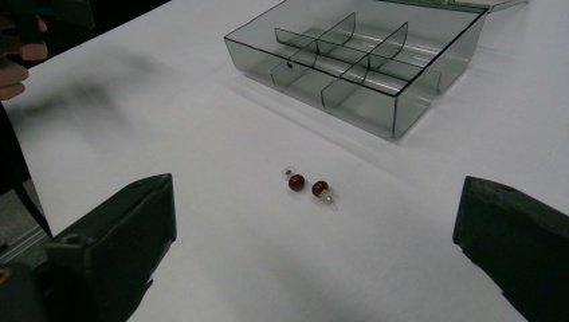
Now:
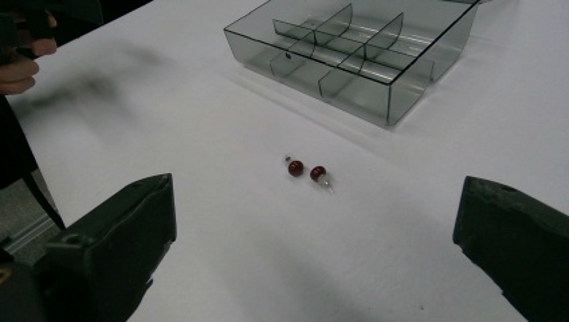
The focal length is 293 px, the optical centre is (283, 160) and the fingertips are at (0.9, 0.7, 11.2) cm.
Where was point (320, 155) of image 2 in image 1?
[321, 169]
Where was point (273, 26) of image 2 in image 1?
[274, 34]
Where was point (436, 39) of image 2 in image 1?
[443, 50]
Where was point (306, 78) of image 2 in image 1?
[308, 88]
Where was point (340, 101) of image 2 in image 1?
[343, 112]
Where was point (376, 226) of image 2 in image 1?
[381, 245]
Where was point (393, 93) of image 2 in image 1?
[399, 105]
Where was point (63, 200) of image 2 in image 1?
[54, 212]
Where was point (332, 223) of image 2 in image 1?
[334, 241]
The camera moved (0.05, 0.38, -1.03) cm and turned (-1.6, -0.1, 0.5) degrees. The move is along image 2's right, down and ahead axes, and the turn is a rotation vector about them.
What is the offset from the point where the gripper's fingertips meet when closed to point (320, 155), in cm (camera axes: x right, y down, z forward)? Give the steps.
Match in image 1: (321, 169)
Lens distortion: small
Corrected for the turn = (321, 169) rotated by (1.6, 0.1, -0.5) degrees = (322, 160)
Shift in y = 160 - 155 = 5 px, too small to triangulate
Depth by eye ≈ 21.3 cm
Right of the camera = (x - centre x) * depth / focal length = (320 - 283) * 21.3 / 293 = 2.7 cm
Down from the camera = (y - centre y) * depth / focal length = (155 - 160) * 21.3 / 293 = -0.4 cm
Offset = (right, down, depth) - fingertips = (2.7, -0.4, 21.3) - (0.9, 0.7, 11.2) = (1.8, -1.1, 10.1) cm
If I closed now, would that point be between the fingertips? no
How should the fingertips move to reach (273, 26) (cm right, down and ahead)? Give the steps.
Match in image 1: (274, 34)
Lens distortion: small
Corrected for the turn = (274, 34) rotated by (1.6, 0.1, -0.5) degrees = (273, 24)
Shift in y = 24 - 26 = -2 px, too small to triangulate
Depth by eye ≈ 31.9 cm
Right of the camera ≈ -1.2 cm
Down from the camera ≈ -14.8 cm
Offset = (right, down, depth) - fingertips = (-1.2, -14.8, 31.9) - (0.9, 0.7, 11.2) = (-2.1, -15.5, 20.7) cm
If I closed now, would that point be between the fingertips? no
